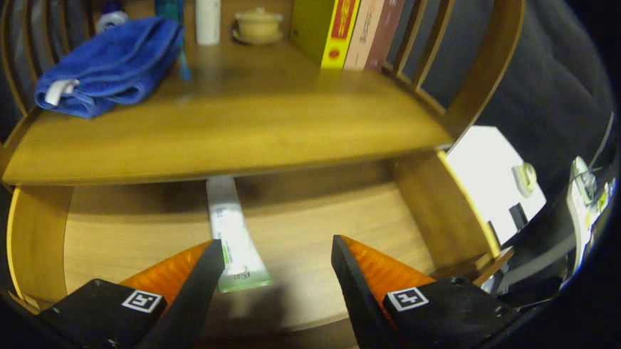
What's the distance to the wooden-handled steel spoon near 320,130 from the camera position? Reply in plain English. I don't see the wooden-handled steel spoon anywhere in the frame.
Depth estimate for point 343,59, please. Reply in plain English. Looking through the camera, point 343,59 is about 32.0 cm away.
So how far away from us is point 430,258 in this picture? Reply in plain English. The estimated depth of point 430,258 from the camera is 28.7 cm.
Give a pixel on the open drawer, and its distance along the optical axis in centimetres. 317,222, 29.2 cm
